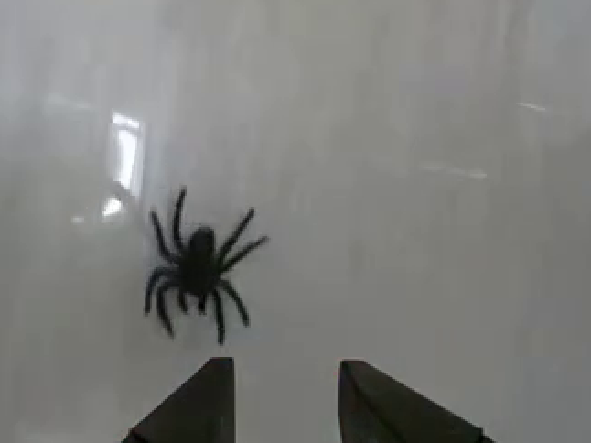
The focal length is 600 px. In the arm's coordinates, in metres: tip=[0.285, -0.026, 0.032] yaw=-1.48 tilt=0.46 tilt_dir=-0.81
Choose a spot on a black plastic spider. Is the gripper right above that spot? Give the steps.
Black plastic spider: pixel (196, 268)
Where the gripper would land: (219, 350)
Offset right in the picture ~ -0.006 m
Offset up in the picture ~ 0.021 m
Picture right, in the arm's axes = (cos(yaw), sin(yaw)) = (cos(-1.48), sin(-1.48)) = (0.091, -0.996)
Picture up, in the arm's axes = (-sin(yaw), cos(yaw)) = (0.996, 0.091)
Move = offset right * picture right + offset up * picture up = -0.006 * (0.091, -0.996) + 0.021 * (0.996, 0.091) = (0.020, 0.008) m
New position = tip + move = (0.285, -0.026) + (0.020, 0.008) = (0.305, -0.018) m
Distance to move = sqrt(0.020**2 + 0.008**2) = 0.022 m
Lined up (within 0.02 m)? 0.022 >= 0.02, so no
